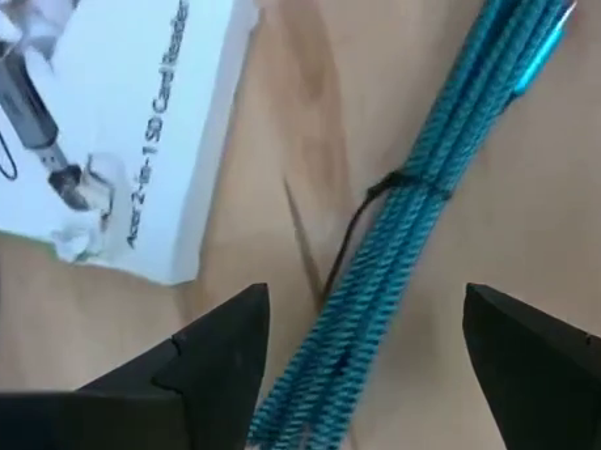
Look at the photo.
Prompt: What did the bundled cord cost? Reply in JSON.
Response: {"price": null, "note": "can't tell from the photo"}

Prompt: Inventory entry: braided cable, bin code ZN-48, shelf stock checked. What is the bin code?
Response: The bin code is ZN-48.

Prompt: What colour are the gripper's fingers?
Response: Black

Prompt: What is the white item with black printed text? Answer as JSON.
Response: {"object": "product packaging labelled Acer 2-in-1 SD Card Reader"}

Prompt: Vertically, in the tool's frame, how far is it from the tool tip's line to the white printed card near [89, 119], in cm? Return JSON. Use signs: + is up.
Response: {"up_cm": 4.4}

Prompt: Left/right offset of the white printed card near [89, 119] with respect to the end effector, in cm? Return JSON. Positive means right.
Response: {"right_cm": -7.9}

